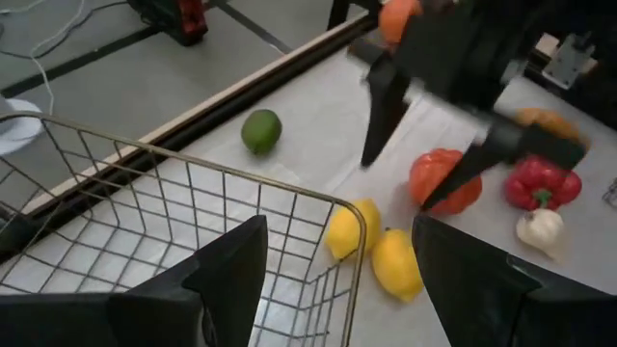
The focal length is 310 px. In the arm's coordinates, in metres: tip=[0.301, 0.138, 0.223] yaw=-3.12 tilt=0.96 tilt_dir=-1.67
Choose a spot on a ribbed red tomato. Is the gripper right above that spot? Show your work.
Ribbed red tomato: pixel (434, 165)
Going straight down, the gripper lands at: (282, 329)
Offset right in the picture ≈ 0.158 m
Offset up in the picture ≈ 0.164 m
Picture right, in the arm's axes = (cos(yaw), sin(yaw)) = (cos(-3.12), sin(-3.12)) = (-1.000, -0.022)
Picture up, in the arm's axes = (-sin(yaw), cos(yaw)) = (0.022, -1.000)
Move = offset right × picture right + offset up × picture up = 0.158 × (-1.000, -0.022) + 0.164 × (0.022, -1.000) = (-0.154, -0.167) m
Goal = tip + move = (0.301, 0.138) + (-0.154, -0.167) = (0.147, -0.029) m
Distance to move = √((-0.154)² + (-0.167)²) = 0.227 m
Lined up (within 0.02 m)? 0.227 ≥ 0.02, so no
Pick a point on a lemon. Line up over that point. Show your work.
Lemon: pixel (395, 263)
Going straight down, the gripper lands at: (282, 329)
Offset right in the picture ≈ 0.101 m
Offset up in the picture ≈ 0.054 m
Picture right, in the arm's axes = (cos(yaw), sin(yaw)) = (cos(-3.12), sin(-3.12)) = (-1.000, -0.022)
Picture up, in the arm's axes = (-sin(yaw), cos(yaw)) = (0.022, -1.000)
Move = offset right × picture right + offset up × picture up = 0.101 × (-1.000, -0.022) + 0.054 × (0.022, -1.000) = (-0.100, -0.056) m
Goal = tip + move = (0.301, 0.138) + (-0.100, -0.056) = (0.201, 0.082) m
Distance to move = √((-0.100)² + (-0.056)²) = 0.115 m
Lined up to begin with (within 0.02 m)? 0.115 ≥ 0.02, so no
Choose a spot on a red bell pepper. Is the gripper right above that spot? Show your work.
Red bell pepper: pixel (541, 187)
Going straight down, the gripper lands at: (282, 329)
Offset right in the picture ≈ 0.299 m
Offset up in the picture ≈ 0.155 m
Picture right, in the arm's axes = (cos(yaw), sin(yaw)) = (cos(-3.12), sin(-3.12)) = (-1.000, -0.022)
Picture up, in the arm's axes = (-sin(yaw), cos(yaw)) = (0.022, -1.000)
Move = offset right × picture right + offset up × picture up = 0.299 × (-1.000, -0.022) + 0.155 × (0.022, -1.000) = (-0.296, -0.162) m
Goal = tip + move = (0.301, 0.138) + (-0.296, -0.162) = (0.005, -0.024) m
Distance to move = √((-0.296)² + (-0.162)²) = 0.337 m
Lined up (within 0.02 m)? 0.337 ≥ 0.02, so no
